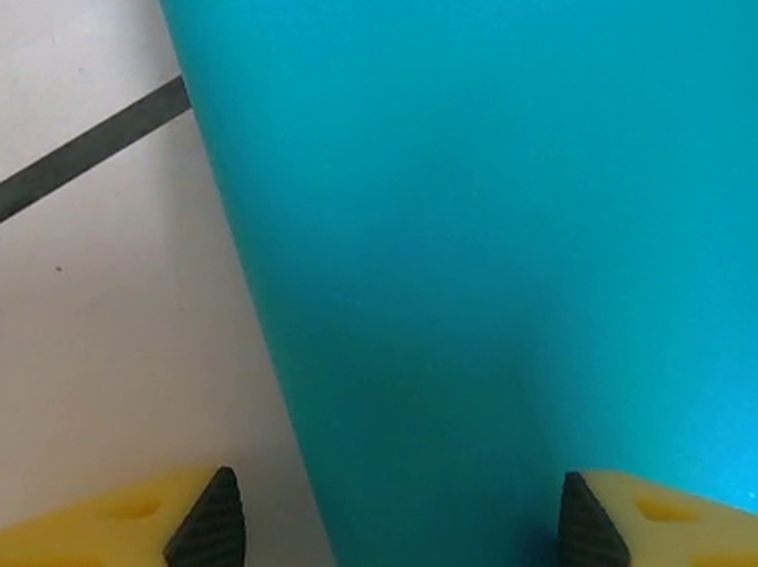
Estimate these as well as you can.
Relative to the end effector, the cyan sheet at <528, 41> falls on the right.
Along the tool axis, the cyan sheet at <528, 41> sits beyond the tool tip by 3.1 centimetres.
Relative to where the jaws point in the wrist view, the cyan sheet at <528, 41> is 4.8 centimetres up.
